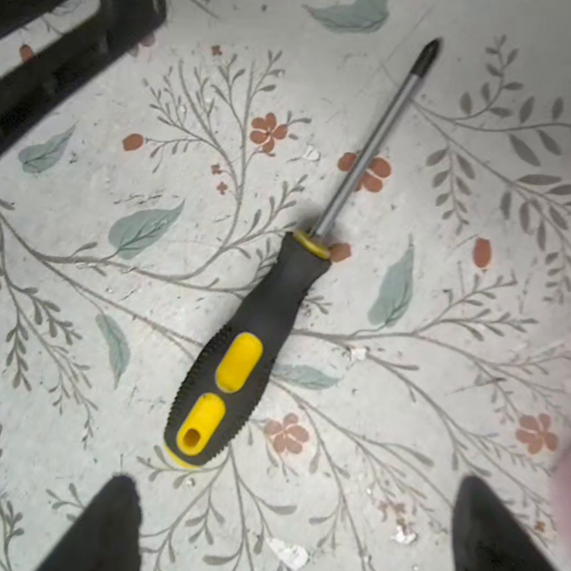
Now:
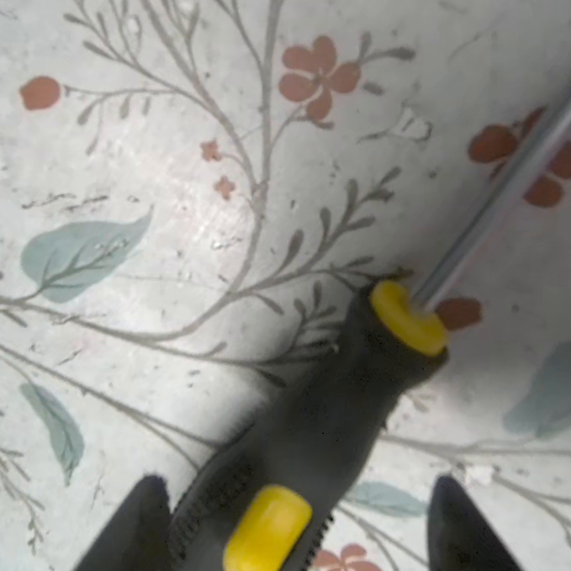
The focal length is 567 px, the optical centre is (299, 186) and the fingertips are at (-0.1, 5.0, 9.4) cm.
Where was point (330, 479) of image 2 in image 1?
[275, 327]
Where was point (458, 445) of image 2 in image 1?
[346, 334]
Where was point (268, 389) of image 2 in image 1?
[240, 303]
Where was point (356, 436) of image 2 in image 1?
[289, 300]
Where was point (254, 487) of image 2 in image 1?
[233, 336]
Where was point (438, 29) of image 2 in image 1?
[321, 110]
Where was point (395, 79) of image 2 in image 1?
[303, 132]
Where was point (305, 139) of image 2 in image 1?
[262, 161]
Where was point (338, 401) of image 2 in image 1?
[277, 280]
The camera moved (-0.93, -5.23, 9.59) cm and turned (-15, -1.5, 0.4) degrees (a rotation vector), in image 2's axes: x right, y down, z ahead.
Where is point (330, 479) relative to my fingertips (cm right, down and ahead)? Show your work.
Match in image 1: (275, 327)
Lens distortion: small
Corrected for the turn = (275, 327) rotated by (15, 1.5, -0.4) degrees = (291, 176)
Shift in y = 176 - 479 = -303 px
Pixels from centre = 176 - 186 = -10 px
Depth = (focal length * move down - pixels from centre * move ahead) / shift = (567 * (-5.23) - (-10) * 9.59) / (-303) = (-2965.41 - (-95.9)) / (-303) = -2869.51 / (-303) = 9.5 cm
Right of the camera ~ 0.5 cm
Down from the camera ~ 4.6 cm
Offset = (right, down, depth) - fingertips = (0.5, 4.6, 9.5) - (-0.1, 5.0, 9.4) = (0.6, -0.4, 0.1) cm
Would closing now pinch that exact spot? yes
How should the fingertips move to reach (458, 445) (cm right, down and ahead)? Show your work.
Match in image 1: (346, 334)
Lens distortion: small
Corrected for the turn = (346, 334) rotated by (15, 1.5, -0.4) degrees = (360, 182)
Shift in y = 182 - 445 = -263 px
Pixels from centre = 182 - 186 = -4 px
Depth = (focal length * move down - pixels from centre * move ahead) / shift = (567 * (-5.23) - (-4) * 9.59) / (-263) = (-2965.41 - (-38.36)) / (-263) = -2927.05 / (-263) = 11.1 cm
Right of the camera ~ 3.1 cm
Down from the camera ~ 4.8 cm
Offset = (right, down, depth) - fingertips = (3.1, 4.8, 11.1) - (-0.1, 5.0, 9.4) = (3.2, -0.2, 1.7) cm
Would closing now pinch that exact spot? no
